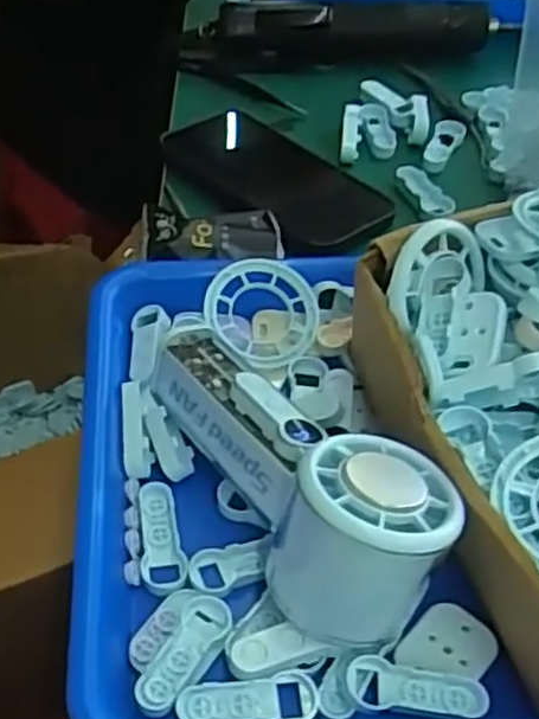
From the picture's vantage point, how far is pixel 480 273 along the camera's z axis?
14.20 inches

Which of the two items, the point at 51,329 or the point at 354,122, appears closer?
the point at 354,122

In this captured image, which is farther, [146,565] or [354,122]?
[354,122]

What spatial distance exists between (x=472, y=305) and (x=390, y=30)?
32.9 centimetres

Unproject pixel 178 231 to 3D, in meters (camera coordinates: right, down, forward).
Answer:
(-0.051, -0.068, 0.431)

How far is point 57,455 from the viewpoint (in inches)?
24.59

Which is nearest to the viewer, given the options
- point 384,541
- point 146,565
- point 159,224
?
point 384,541

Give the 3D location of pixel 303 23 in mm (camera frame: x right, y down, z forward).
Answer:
(20, -234, 586)

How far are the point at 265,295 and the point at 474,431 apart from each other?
14.3 cm

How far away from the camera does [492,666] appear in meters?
0.303

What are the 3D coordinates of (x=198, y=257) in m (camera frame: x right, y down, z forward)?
(-0.039, -0.053, 0.422)

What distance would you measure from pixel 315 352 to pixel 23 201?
1.018 metres

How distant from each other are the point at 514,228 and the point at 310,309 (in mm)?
99

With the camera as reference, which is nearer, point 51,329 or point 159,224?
point 159,224

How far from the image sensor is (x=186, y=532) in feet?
1.127

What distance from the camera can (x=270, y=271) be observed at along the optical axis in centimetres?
41.1

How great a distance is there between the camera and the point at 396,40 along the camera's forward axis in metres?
0.595

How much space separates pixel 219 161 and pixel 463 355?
552 millimetres

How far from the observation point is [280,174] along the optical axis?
845mm

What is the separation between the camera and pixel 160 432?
0.353 meters

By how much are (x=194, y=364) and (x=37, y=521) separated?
9.97 inches

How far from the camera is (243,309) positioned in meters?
0.417

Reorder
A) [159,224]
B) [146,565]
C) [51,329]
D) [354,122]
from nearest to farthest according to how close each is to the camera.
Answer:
[146,565], [159,224], [354,122], [51,329]
